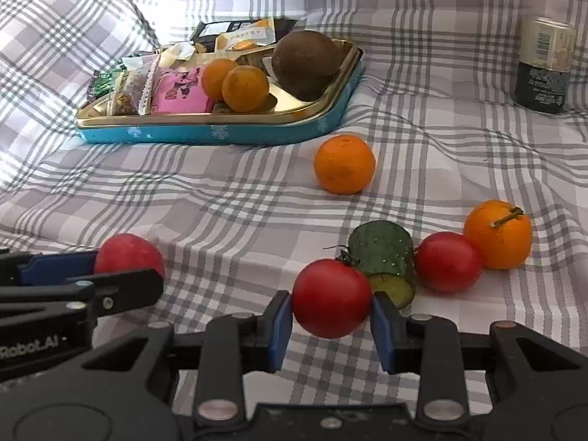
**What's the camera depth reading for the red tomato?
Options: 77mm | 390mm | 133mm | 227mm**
133mm

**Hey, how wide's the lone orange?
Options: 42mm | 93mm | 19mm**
42mm

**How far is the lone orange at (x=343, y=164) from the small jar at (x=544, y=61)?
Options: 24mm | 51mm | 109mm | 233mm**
233mm

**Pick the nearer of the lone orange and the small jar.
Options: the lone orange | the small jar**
the lone orange

